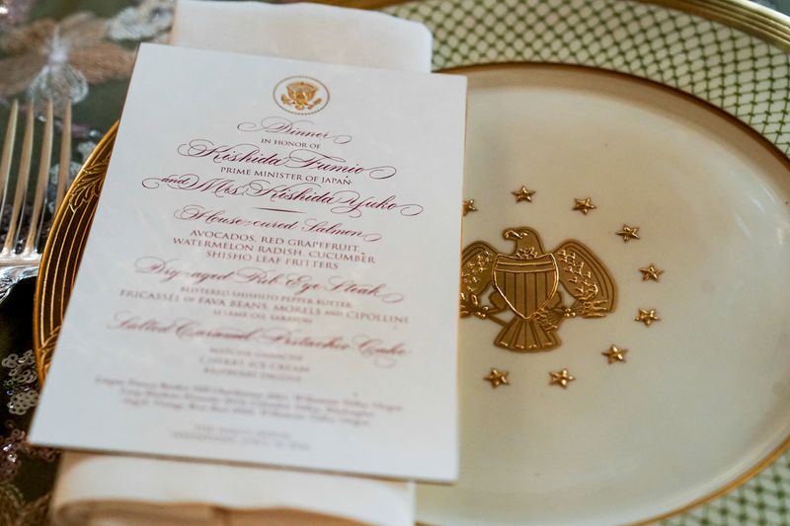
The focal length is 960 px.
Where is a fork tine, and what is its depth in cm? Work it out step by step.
Position in the image: (41, 184)
Endpoints: (28, 255), (51, 101)
Size in the image = √((51 − 28)² + (255 − 101)²) = 156 px
Real size ≈ 5.7 cm
Distance from the camera = focal length × real size / size in the image = 960 × 5.7 / 156 = 35.1 cm
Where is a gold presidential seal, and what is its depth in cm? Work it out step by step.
Position in the image: (533, 288)
Endpoints: (462, 286), (616, 290)
Size in the image = √((616 − 462)² + (290 − 286)²) = 154 px
Real size ≈ 5.1 cm
Distance from the camera = focal length × real size / size in the image = 960 × 5.1 / 154 = 31.8 cm
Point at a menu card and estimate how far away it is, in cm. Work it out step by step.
Position in the image: (271, 269)
Endpoints: (179, 456), (371, 71)
Size in the image = √((371 − 179)² + (456 − 71)²) = 430 px
Real size ≈ 12.7 cm
Distance from the camera = focal length × real size / size in the image = 960 × 12.7 / 430 = 28.4 cm
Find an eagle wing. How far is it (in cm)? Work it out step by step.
Position in the image: (586, 279)
Endpoints: (565, 242), (604, 315)
Size in the image = √((604 − 565)² + (315 − 242)²) = 83 px
Real size ≈ 2.8 cm
Distance from the camera = focal length × real size / size in the image = 960 × 2.8 / 83 = 32.4 cm
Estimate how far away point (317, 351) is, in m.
0.27
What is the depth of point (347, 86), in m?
0.32
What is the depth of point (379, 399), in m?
0.27
